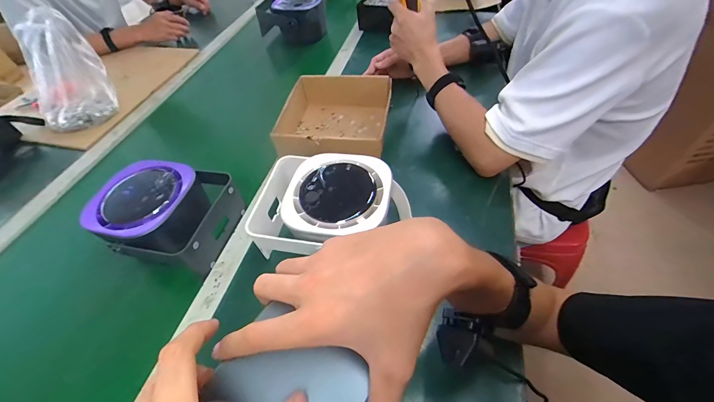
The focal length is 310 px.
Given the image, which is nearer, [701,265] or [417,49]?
[417,49]

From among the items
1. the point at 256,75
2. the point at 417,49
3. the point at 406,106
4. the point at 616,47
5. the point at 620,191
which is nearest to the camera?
the point at 616,47

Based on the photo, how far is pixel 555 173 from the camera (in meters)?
0.62

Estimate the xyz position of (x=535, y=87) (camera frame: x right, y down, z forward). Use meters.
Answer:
(0.261, -0.166, 0.457)

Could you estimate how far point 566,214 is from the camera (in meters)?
0.67

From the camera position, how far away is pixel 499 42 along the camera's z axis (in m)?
0.70

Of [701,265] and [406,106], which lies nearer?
[406,106]

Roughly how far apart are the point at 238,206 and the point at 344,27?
114.7cm

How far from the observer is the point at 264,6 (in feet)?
2.95

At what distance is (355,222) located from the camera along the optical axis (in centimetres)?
39.7

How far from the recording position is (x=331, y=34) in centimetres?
139.1

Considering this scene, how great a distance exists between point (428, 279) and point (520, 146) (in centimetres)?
36.8

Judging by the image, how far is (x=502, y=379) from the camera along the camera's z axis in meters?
0.34

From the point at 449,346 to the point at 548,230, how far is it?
54.4 centimetres

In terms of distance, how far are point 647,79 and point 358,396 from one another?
1.724ft

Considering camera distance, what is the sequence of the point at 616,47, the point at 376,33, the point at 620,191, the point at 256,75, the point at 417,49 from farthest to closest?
the point at 620,191, the point at 256,75, the point at 376,33, the point at 417,49, the point at 616,47

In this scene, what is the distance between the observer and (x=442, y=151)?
0.57m

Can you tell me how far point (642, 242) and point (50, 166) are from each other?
2.04 meters

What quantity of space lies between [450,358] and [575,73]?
1.339 ft

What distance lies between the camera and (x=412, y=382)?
1.189ft

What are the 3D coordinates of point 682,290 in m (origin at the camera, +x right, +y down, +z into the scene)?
(1.301, 0.358, 1.247)

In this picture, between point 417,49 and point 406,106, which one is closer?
point 417,49

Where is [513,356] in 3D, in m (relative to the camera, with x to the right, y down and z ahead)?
(0.182, 0.181, 0.363)
